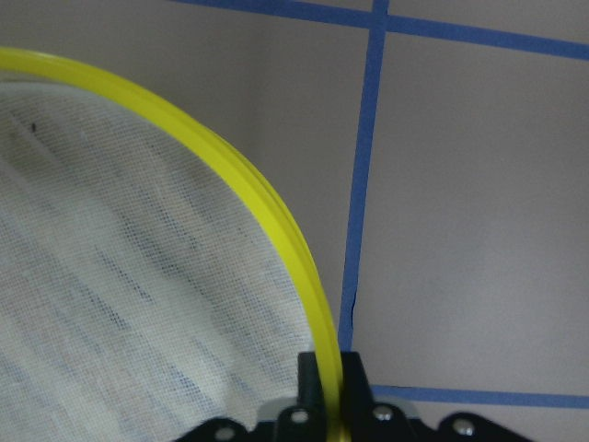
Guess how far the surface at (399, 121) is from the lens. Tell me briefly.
Close to 26.8 centimetres.
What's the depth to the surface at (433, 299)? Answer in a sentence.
The surface at (433, 299) sits about 28.6 centimetres away.
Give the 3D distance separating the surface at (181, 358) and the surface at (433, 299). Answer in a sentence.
My estimate is 18.0 centimetres.
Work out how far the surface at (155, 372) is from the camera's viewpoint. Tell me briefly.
Approximately 17.0 centimetres.
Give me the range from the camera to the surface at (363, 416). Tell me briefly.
Looks like 11.3 centimetres.
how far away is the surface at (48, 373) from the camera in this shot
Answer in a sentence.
It's about 16.9 centimetres away.
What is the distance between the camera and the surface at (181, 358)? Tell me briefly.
About 16.9 centimetres from the camera.
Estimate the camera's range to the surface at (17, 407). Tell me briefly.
About 16.9 centimetres from the camera.
